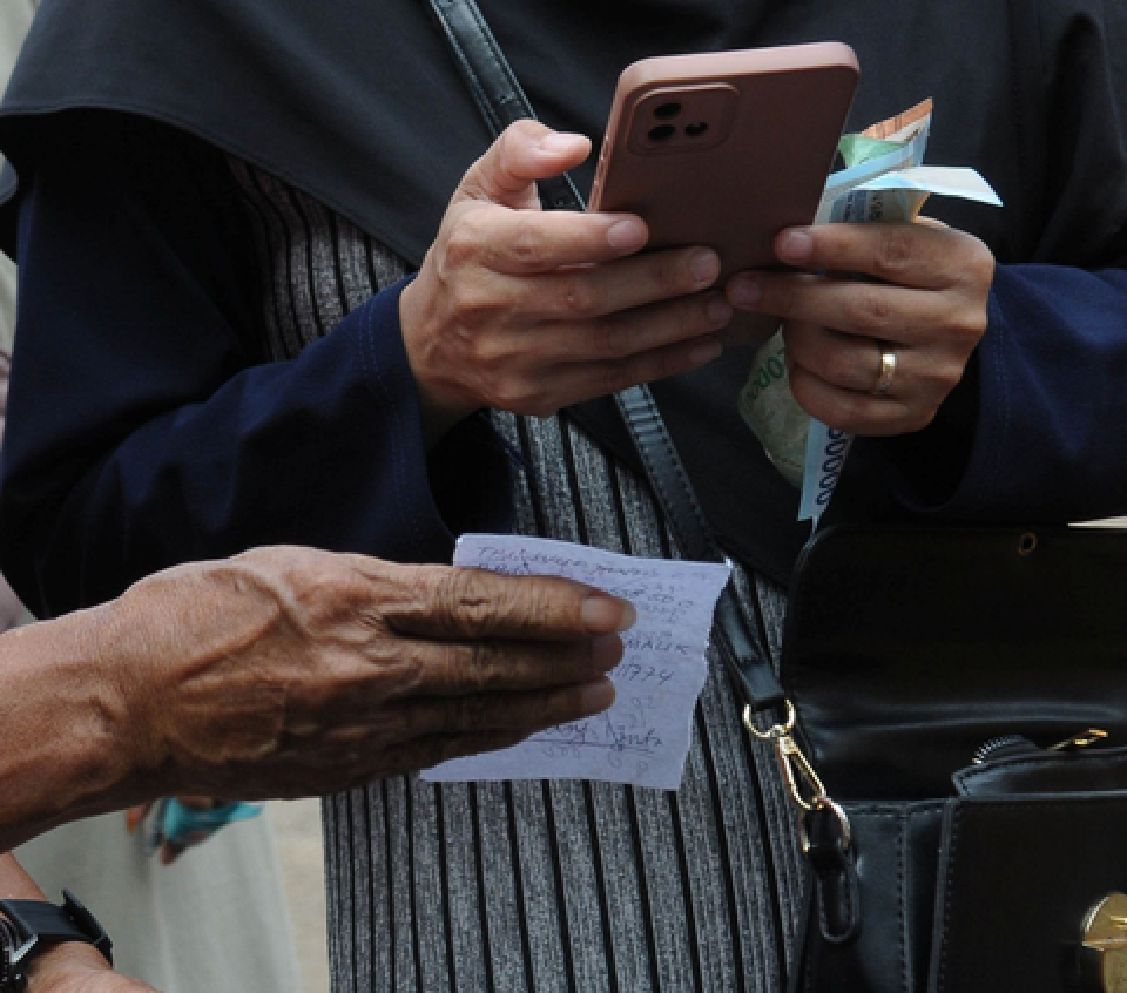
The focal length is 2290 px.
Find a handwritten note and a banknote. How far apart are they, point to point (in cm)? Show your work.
Handwritten note: pixel (637, 677), depth ~ 75.4 cm
Banknote: pixel (846, 200), depth ~ 70.3 cm
Gap across the image ~ 16.3 cm
Depth gap = 75.4 - 70.3 = 5.1 cm
Distance = sqrt(gap across the image**2 + depth gap**2) = sqrt(16.3**2 + 5.1**2) = 17.1 cm
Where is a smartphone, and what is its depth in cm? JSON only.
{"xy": [726, 146], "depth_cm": 66.8}
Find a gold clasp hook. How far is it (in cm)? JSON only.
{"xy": [792, 761], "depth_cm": 75.0}
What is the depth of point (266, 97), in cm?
81.7
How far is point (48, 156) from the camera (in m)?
0.820
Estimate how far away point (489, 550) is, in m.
0.682
